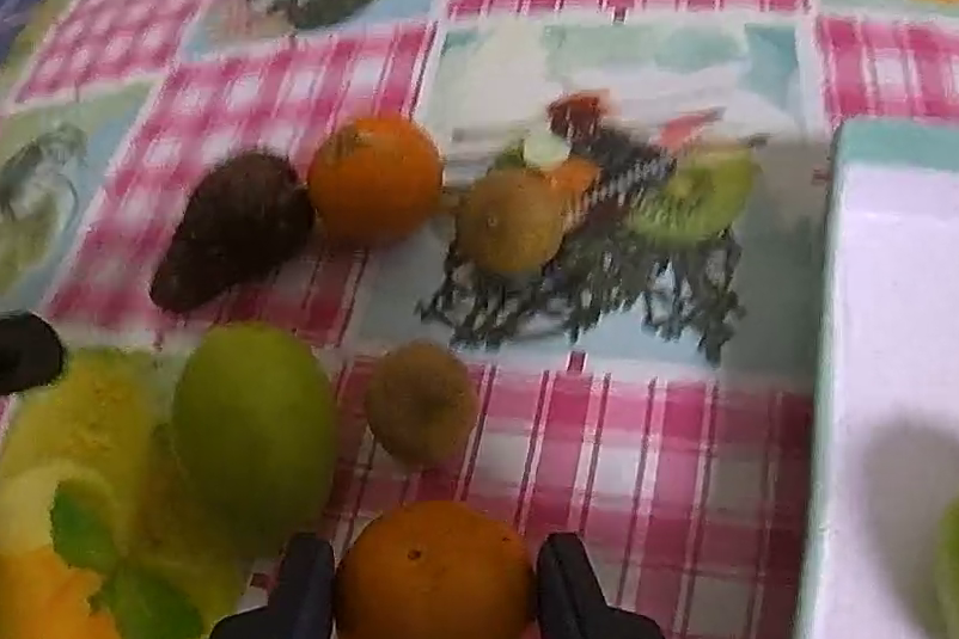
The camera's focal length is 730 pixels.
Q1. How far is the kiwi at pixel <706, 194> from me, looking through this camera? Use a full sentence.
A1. In camera coordinates, the kiwi at pixel <706, 194> has a depth of 0.177 m.

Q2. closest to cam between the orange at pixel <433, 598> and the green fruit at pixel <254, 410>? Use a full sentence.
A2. From the camera's viewpoint, the closer of the orange at pixel <433, 598> and the green fruit at pixel <254, 410> is the orange.

